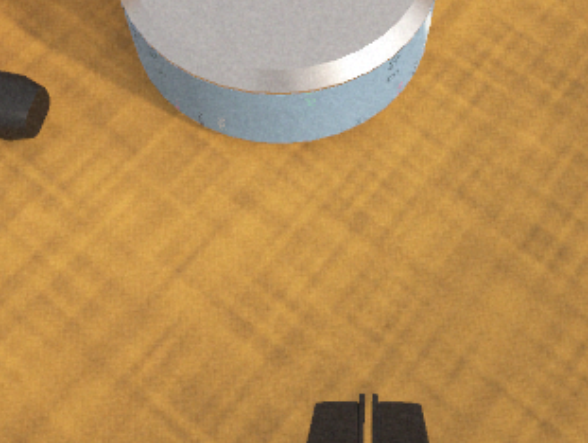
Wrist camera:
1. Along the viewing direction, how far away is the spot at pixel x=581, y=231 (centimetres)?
Estimated at 22 cm.
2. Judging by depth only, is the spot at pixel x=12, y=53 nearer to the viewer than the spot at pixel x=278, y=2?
no
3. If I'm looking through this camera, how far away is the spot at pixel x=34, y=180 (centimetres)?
23 cm, roughly.
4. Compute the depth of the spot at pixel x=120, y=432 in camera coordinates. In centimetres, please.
Maybe 20 cm.
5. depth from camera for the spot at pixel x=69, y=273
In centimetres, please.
The spot at pixel x=69, y=273 sits about 22 cm away.
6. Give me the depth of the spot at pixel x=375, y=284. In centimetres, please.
I'd estimate 22 cm.
